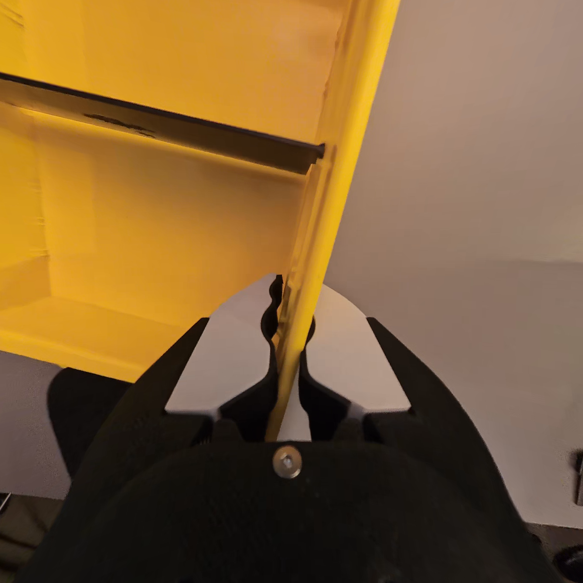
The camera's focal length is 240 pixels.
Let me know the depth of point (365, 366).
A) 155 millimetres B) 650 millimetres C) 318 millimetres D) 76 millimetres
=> D)
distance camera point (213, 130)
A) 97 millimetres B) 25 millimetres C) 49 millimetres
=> A)
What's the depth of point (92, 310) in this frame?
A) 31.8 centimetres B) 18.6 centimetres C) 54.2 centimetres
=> B)
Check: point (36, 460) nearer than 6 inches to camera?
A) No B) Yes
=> A)
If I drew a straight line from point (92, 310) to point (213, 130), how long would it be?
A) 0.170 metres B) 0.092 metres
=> A)
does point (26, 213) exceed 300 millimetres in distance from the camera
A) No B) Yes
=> A)
